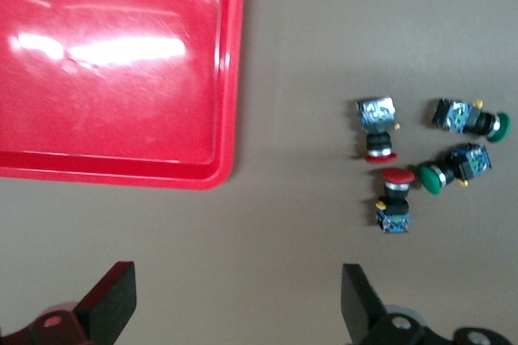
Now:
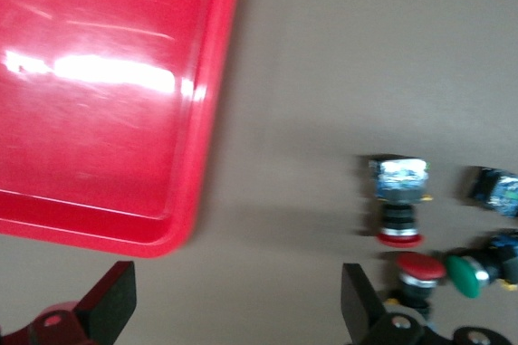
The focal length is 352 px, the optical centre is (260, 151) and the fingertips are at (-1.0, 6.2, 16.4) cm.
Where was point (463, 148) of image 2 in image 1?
[425, 85]
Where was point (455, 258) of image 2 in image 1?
[424, 168]
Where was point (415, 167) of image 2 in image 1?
[386, 105]
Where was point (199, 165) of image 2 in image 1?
[231, 120]
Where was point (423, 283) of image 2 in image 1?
[401, 188]
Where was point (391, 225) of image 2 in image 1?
[375, 149]
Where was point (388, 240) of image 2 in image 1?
[374, 160]
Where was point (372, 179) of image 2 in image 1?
[357, 117]
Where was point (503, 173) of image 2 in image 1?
[453, 102]
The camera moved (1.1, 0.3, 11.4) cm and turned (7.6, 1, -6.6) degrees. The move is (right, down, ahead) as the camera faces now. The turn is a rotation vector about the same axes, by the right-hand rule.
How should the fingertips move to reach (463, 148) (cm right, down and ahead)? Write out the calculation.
Same point in image 1: (425, 85)
Lens distortion: small
With the camera's turn undone = (425, 85) rotated by (-7.6, -1, 6.6) degrees = (419, 151)
Shift in x = 419 - 463 = -44 px
Pixels from centre = 419 - 260 = 159 px
Depth = (focal length * move right - pixels from centre * move ahead) / shift = (352 * 1.1 - 159 * 11.4) / (-44) = (387.2 - 1812.6) / (-44) = -1425.4 / (-44) = 32.4 cm
Right of the camera = (x - centre x) * depth / focal length = (463 - 260) * 32.4 / 352 = 18.7 cm
Down from the camera = (y - centre y) * depth / focal length = (148 - 151) * 32.4 / 352 = -0.3 cm
From the fingertips = (right, down, depth) - fingertips = (18.7, -0.3, 32.4) - (-1.0, 6.2, 16.4) = (19.7, -6.5, 16.0) cm
Would closing now pinch that exact spot? no
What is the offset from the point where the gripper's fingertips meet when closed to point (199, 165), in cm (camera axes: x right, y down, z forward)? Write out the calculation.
Same point in image 1: (231, 120)
Lens distortion: small
With the camera's turn undone = (231, 120) rotated by (-7.6, -1, 6.6) degrees = (226, 163)
Shift in x = 226 - 199 = 27 px
Pixels from centre = 226 - 260 = -34 px
Depth = (focal length * move right - pixels from centre * move ahead) / shift = (352 * 1.1 - (-34) * 11.4) / 27 = (387.2 - (-387.6)) / 27 = 774.8 / 27 = 28.7 cm
Right of the camera = (x - centre x) * depth / focal length = (199 - 260) * 28.7 / 352 = -5.0 cm
Down from the camera = (y - centre y) * depth / focal length = (165 - 151) * 28.7 / 352 = 1.1 cm
From the fingertips = (right, down, depth) - fingertips = (-5.0, 1.1, 28.7) - (-1.0, 6.2, 16.4) = (-4.0, -5.1, 12.3) cm
Would closing now pinch that exact spot? no
